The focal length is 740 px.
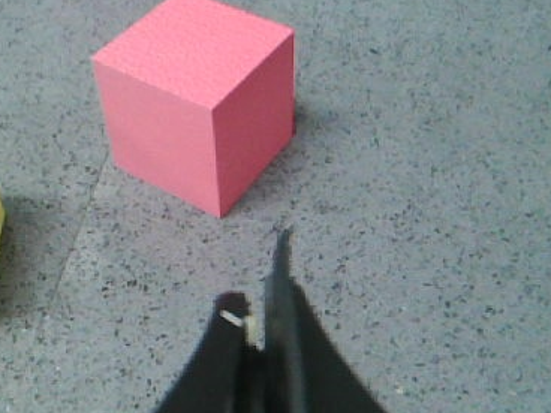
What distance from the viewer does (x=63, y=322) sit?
0.915 ft

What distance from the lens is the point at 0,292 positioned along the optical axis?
0.943 feet

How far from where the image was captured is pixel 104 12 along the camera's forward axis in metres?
0.417

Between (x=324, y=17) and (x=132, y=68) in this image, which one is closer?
(x=132, y=68)

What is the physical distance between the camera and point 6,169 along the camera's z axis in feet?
1.090

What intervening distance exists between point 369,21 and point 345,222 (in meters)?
0.151

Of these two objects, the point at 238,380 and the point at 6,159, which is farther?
the point at 6,159

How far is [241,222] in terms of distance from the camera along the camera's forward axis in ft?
1.024

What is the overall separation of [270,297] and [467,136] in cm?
25.8

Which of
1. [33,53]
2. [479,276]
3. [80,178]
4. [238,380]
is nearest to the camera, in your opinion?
[238,380]

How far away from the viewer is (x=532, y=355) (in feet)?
0.893

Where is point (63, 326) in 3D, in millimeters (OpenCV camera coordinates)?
(-79, 45, 277)

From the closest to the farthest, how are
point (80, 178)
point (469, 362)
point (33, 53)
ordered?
point (469, 362) → point (80, 178) → point (33, 53)

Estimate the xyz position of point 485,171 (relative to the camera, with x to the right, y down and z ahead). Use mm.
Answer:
(94, -16, 333)

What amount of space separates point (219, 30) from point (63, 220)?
0.104 m

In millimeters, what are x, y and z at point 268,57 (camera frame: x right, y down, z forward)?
(-3, -60, 292)

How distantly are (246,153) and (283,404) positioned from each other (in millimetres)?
226

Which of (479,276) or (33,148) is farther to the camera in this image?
(33,148)

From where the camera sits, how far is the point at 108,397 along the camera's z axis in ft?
0.850

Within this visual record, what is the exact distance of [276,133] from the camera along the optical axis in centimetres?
32.8

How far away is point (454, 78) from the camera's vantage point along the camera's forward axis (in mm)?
378

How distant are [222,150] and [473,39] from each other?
0.185 meters

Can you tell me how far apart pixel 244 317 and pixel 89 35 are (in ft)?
1.092
